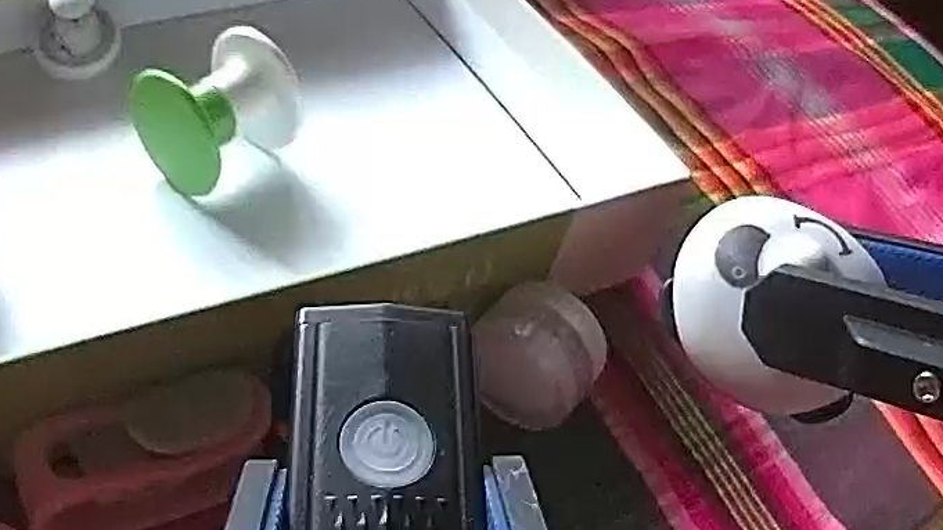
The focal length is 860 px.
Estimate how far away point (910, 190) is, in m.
0.261
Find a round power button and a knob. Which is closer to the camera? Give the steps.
Round power button: pixel (388, 446), depth ≈ 11.3 cm
Knob: pixel (79, 26), depth ≈ 22.0 cm
Comparison: 11.3 < 22.0
Closer: round power button
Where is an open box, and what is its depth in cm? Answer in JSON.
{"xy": [495, 186], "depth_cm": 22.7}
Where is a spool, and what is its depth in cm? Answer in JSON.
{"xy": [218, 103], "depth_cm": 19.9}
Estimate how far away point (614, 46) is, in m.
0.287
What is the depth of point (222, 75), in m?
0.204
